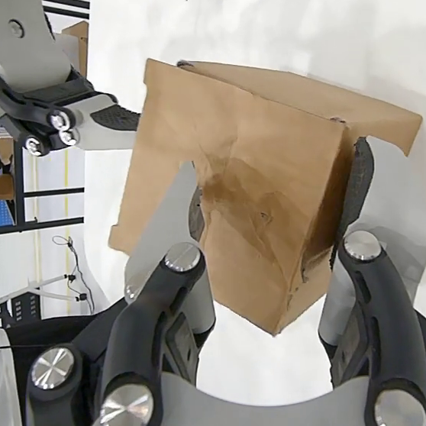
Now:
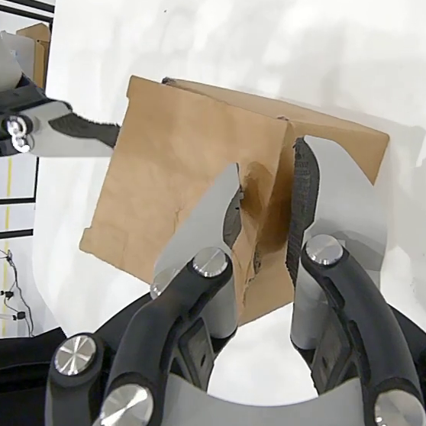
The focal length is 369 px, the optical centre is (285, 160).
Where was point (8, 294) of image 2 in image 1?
[71, 277]
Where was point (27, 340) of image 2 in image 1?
[86, 318]
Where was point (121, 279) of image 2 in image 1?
hidden
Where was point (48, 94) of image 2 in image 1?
[95, 87]
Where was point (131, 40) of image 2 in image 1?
[165, 27]
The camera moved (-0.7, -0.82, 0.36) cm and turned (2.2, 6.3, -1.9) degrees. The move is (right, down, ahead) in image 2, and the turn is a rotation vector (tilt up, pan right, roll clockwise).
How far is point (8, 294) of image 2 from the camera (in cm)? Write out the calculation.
Same point in image 1: (71, 277)
Lens distortion: too large to triangulate
Depth: about 226.5 cm
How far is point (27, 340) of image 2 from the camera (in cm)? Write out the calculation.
Same point in image 1: (86, 318)
Lens distortion: too large to triangulate
Depth: about 101.4 cm
